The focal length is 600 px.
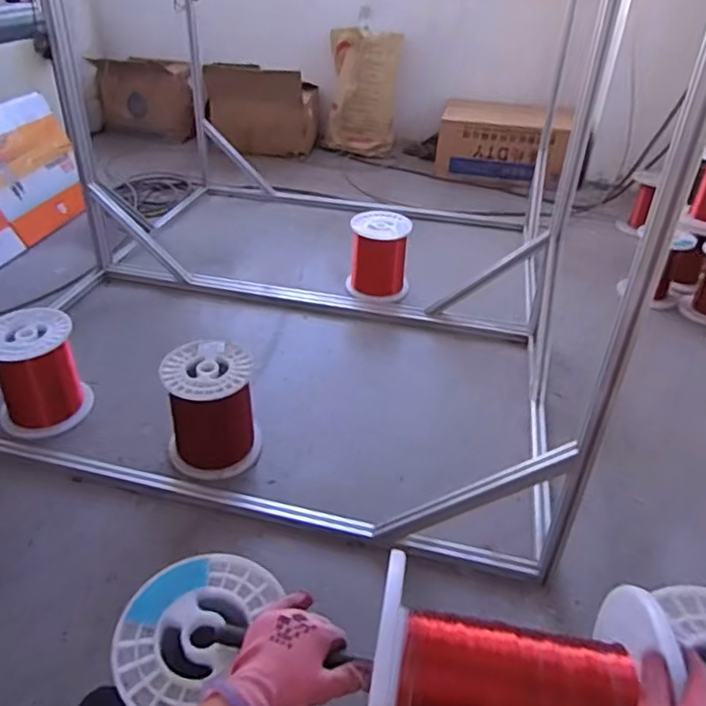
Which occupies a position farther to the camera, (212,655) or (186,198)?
(186,198)

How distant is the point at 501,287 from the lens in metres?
1.746

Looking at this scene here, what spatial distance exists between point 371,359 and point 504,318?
41.1 centimetres

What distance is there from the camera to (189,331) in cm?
172.5

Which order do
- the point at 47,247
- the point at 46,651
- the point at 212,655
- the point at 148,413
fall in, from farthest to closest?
the point at 47,247
the point at 148,413
the point at 46,651
the point at 212,655

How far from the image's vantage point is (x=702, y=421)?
1.609m

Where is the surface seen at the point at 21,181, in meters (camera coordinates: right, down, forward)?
(-1.250, -0.648, 2.170)

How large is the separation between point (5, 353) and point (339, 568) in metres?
0.846

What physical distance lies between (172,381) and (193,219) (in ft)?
4.204

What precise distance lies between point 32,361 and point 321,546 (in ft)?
2.521

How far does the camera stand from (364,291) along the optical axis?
6.265 feet

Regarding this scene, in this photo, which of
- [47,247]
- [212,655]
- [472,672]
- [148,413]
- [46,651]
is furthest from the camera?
[47,247]

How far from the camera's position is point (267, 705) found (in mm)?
511

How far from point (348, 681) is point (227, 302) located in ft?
4.716

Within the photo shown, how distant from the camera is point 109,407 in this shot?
1.501m

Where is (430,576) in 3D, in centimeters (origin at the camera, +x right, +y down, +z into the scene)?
(15.0, 43.4, 122.3)

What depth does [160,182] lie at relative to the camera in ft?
8.615

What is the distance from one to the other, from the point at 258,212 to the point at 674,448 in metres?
1.711

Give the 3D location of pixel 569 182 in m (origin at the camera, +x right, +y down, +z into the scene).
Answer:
(0.541, -0.429, 1.494)

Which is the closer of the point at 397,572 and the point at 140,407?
the point at 397,572

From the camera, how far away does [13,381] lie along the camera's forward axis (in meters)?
1.348

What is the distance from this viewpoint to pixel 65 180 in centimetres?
236.2

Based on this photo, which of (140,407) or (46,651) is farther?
(140,407)
